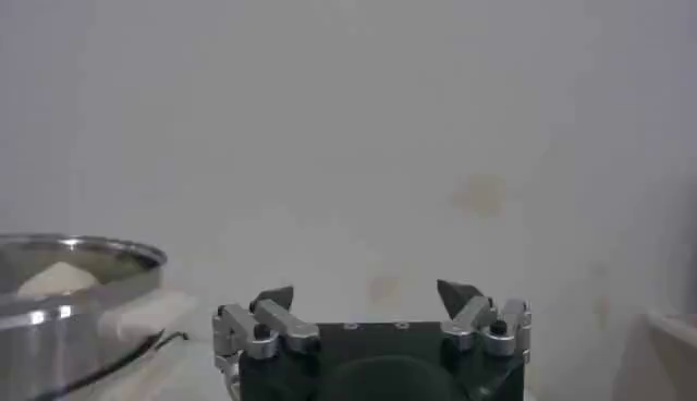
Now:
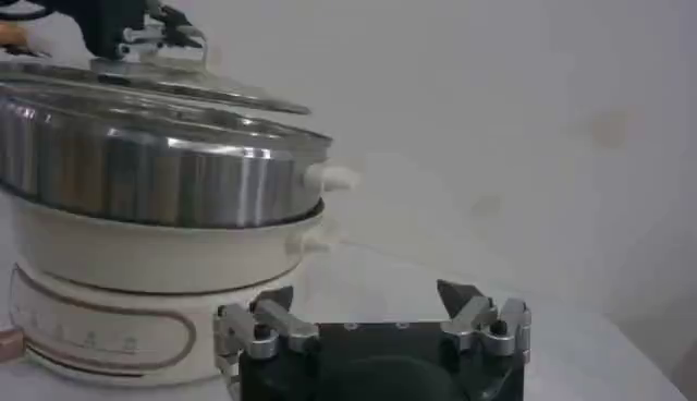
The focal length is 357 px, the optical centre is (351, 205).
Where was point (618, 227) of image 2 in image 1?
[513, 291]
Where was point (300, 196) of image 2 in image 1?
[90, 353]
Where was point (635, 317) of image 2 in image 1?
[552, 382]
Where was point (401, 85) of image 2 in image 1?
[282, 177]
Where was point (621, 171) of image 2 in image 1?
[503, 237]
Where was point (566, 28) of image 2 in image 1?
[425, 111]
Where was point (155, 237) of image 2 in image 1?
out of view
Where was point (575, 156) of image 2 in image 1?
[459, 227]
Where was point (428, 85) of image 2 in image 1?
[308, 174]
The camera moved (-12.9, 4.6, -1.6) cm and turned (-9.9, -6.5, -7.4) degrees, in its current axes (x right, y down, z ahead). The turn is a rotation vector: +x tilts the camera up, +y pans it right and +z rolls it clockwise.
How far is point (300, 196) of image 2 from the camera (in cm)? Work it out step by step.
Match in image 1: (90, 353)
Lens distortion: small
Corrected for the turn = (90, 353) rotated by (9.9, 6.5, 7.4) degrees = (146, 250)
Shift in x = 146 - 300 = -154 px
Pixels from centre = 146 - 351 = -205 px
Depth = (focal length * move right - pixels from centre * move ahead) / shift = (357 * (-12.9) - (-205) * (-1.6)) / (-154) = (-4605.3 - 328) / (-154) = -4933.3 / (-154) = 32.0 cm
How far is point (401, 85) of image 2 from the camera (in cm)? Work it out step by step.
Match in image 1: (282, 177)
Lens distortion: small
Corrected for the turn = (282, 177) rotated by (9.9, 6.5, 7.4) degrees = (330, 108)
Shift in x = 330 - 401 = -71 px
Pixels from centre = 330 - 351 = -21 px
Depth = (focal length * move right - pixels from centre * move ahead) / shift = (357 * (-12.9) - (-21) * (-1.6)) / (-71) = (-4605.3 - 33.6) / (-71) = -4638.9 / (-71) = 65.3 cm
